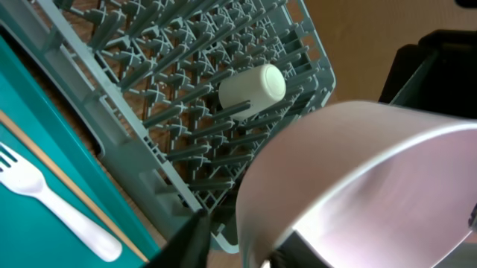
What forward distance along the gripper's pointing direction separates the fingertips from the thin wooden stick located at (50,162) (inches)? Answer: 5.1 in
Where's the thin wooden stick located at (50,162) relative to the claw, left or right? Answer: left
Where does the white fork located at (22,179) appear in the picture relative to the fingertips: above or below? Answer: above
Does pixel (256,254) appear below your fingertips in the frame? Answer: yes
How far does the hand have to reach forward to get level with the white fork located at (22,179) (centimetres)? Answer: 10.7 cm
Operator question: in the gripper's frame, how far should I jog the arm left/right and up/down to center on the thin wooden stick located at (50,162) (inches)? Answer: left 7.3 in, down 2.2 in
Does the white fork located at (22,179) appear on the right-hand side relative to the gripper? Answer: no
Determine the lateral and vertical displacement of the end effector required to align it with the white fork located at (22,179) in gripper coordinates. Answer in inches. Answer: left 7.8 in, down 2.4 in
